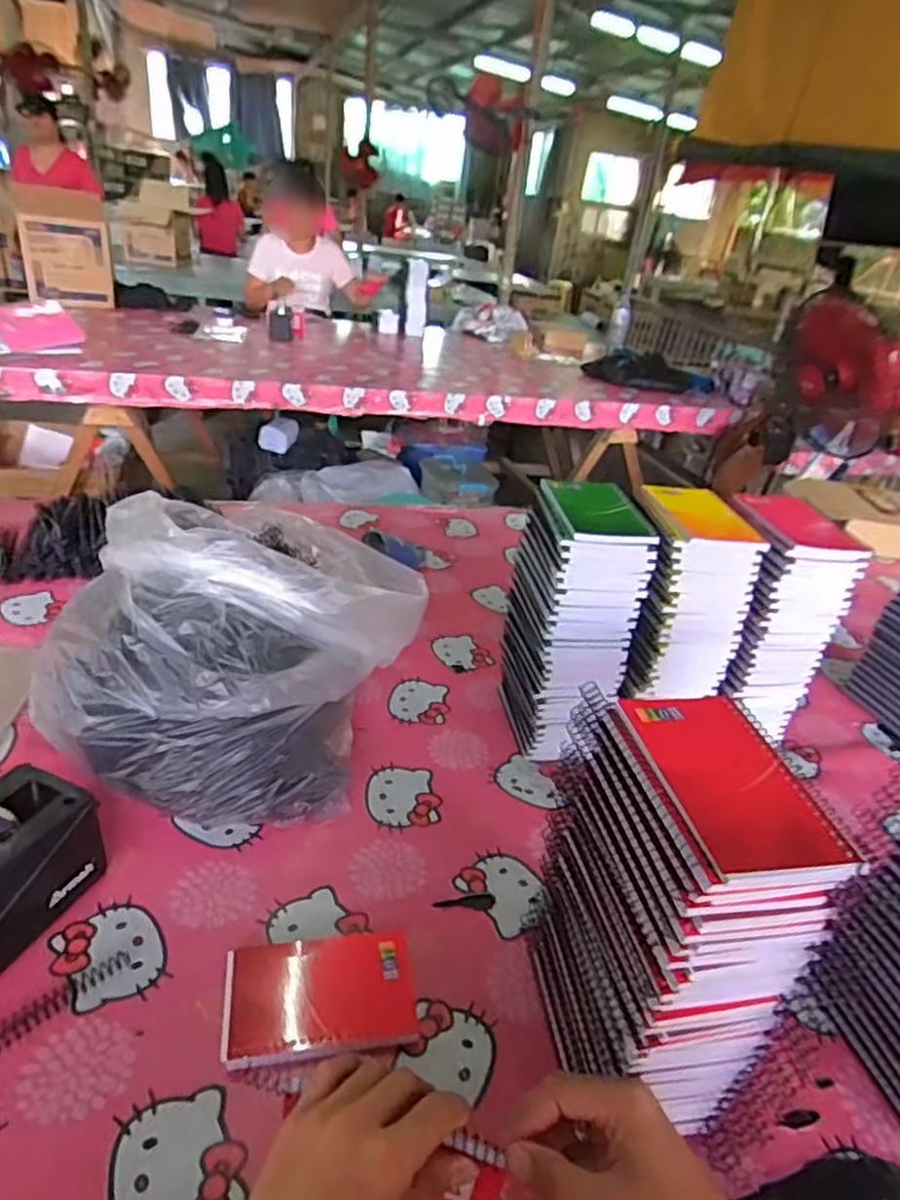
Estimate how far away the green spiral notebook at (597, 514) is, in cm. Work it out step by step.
Opposite edges: (539, 489), (655, 536)
Actual size ≈ 12.1 cm
Size in the image = sqrt((655 - 539)^2 + (536 - 489)^2) = 125 px
Focal length ≈ 690 px
Distance from the camera = focal length * actual size / size in the image = 690 * 12.1 / 125 = 66.8 cm
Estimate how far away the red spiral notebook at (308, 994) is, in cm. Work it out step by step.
Opposite edges: (222, 1013), (414, 988)
Actual size ≈ 14.3 cm
Size in the image = sqrt((414 - 222)^2 + (1013 - 988)^2) = 194 px
Distance from the camera = focal length * actual size / size in the image = 690 * 14.3 / 194 = 50.9 cm
